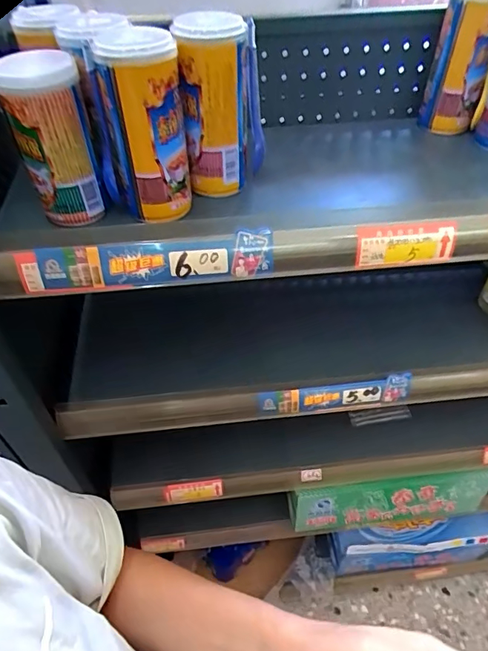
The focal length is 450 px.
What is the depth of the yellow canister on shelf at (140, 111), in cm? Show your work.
Opposite edges: (130, 24), (168, 221)
Real size ≈ 17.2 cm
Size in the image = √((168 − 130)² + (221 − 24)²) = 201 px
Distance = focal length × real size / size in the image = 450 × 17.2 / 201 = 38.5 cm
